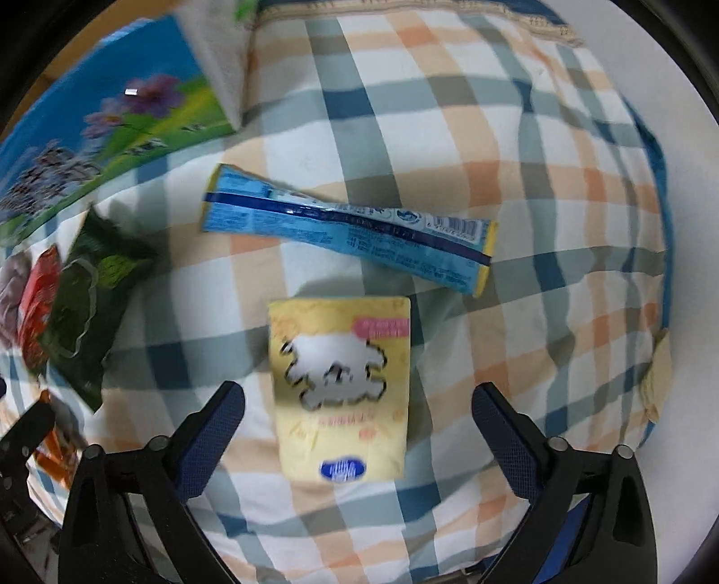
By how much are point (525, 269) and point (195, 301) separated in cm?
19.8

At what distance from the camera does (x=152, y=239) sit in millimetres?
135

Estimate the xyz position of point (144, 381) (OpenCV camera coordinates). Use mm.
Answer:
(-135, 50, 136)

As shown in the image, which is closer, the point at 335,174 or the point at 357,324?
the point at 357,324

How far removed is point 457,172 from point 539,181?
0.066 meters

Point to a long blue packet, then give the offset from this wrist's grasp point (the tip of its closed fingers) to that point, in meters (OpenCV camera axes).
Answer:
(345, 229), offset (-0.006, -0.074, 0.009)

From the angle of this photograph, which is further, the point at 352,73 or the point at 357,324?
the point at 352,73

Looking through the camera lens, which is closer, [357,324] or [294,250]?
[357,324]

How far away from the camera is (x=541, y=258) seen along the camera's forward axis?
15.2cm

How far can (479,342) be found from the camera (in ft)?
0.495

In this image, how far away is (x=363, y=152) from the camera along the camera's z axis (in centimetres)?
14.2

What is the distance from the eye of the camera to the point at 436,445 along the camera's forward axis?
153 millimetres

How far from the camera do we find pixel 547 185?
146 millimetres

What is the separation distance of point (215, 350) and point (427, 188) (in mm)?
148

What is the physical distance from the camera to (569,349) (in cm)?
15.8

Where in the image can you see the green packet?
(89, 292)

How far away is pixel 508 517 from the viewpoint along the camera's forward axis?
164mm

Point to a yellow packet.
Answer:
(343,391)

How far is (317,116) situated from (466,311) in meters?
0.146

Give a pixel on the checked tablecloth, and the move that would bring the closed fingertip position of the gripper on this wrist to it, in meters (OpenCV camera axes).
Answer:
(494, 148), offset (0.088, -0.136, 0.013)

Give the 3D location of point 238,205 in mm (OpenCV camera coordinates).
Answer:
(-63, -53, 135)
